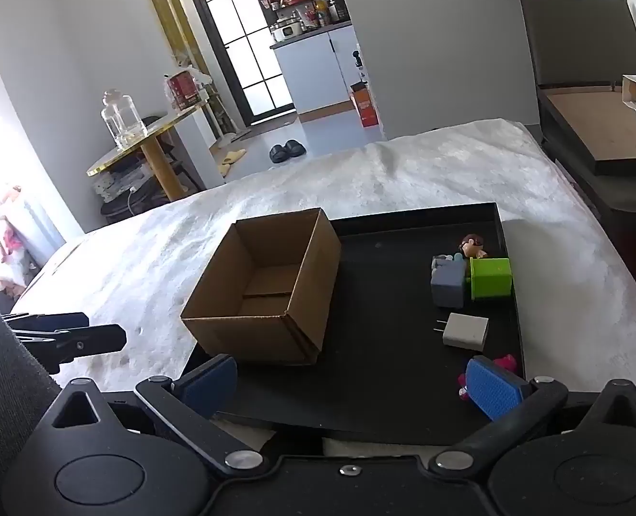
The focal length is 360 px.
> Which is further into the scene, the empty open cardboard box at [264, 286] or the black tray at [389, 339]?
The empty open cardboard box.
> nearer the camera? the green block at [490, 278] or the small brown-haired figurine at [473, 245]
The green block.
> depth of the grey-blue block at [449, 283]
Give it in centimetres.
Approx. 38.8 centimetres.
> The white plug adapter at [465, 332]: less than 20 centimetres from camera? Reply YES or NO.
NO.
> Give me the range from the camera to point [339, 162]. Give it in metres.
Approx. 0.873 metres.
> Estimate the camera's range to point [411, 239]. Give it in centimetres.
Approx. 52.9 centimetres.
